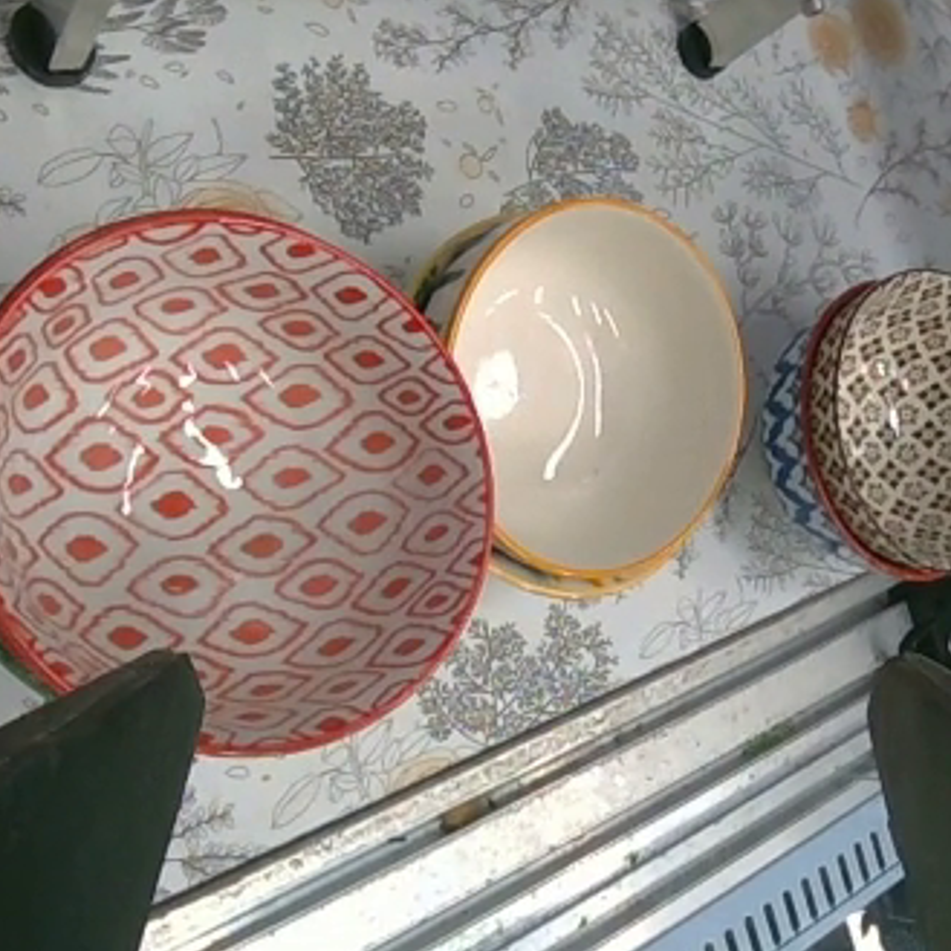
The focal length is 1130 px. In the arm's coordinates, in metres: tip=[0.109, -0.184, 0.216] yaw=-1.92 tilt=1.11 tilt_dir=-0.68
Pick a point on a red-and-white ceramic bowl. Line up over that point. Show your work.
Red-and-white ceramic bowl: pixel (215, 452)
Where the gripper would land: (223, 682)
Error right in the image ≈ 0.002 m
Error up in the image ≈ 0.058 m
Image right, in the arm's axes = (cos(yaw), sin(yaw)) = (cos(-1.92), sin(-1.92)) = (-0.342, -0.940)
Image up, in the arm's axes = (-sin(yaw), cos(yaw)) = (0.940, -0.342)
Move = error right × image right + error up × image up = 0.002 × (-0.342, -0.940) + 0.058 × (0.940, -0.342) = (0.054, -0.022) m
Goal = tip + move = (0.109, -0.184) + (0.054, -0.022) = (0.163, -0.206) m
Length of the move = √(0.054² + (-0.022)²) = 0.058 m
Already lined up (within 0.02 m)? 0.058 ≥ 0.02, so no
